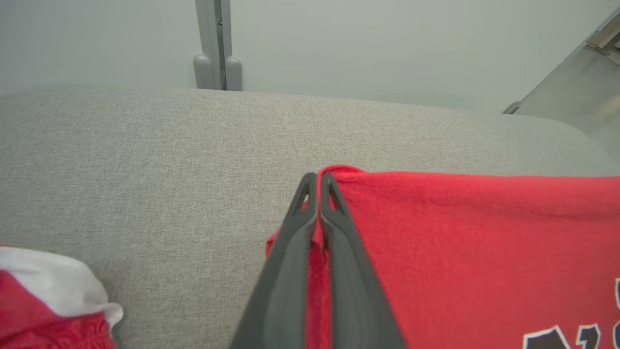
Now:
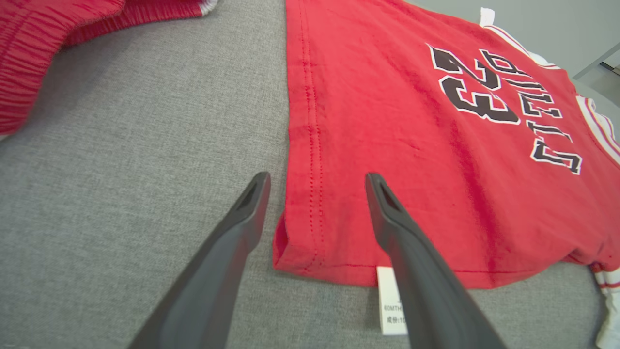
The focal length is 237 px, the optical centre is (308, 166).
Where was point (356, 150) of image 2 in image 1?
out of view
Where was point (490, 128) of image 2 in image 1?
out of view
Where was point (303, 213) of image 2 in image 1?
out of view
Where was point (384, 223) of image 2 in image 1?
on the gripper
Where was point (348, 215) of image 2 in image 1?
out of view
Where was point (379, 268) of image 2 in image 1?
out of view
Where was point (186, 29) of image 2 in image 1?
out of view
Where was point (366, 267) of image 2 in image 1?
out of view
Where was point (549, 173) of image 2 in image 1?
out of view
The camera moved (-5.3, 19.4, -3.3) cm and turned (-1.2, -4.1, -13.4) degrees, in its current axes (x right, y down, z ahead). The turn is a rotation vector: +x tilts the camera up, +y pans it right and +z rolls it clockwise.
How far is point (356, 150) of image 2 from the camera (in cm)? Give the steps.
In image 1: out of view, so can't triangulate
Depth by eye ≈ 14.5 cm
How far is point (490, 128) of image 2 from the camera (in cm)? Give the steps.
In image 1: out of view, so can't triangulate
Depth by eye ≈ 19.1 cm
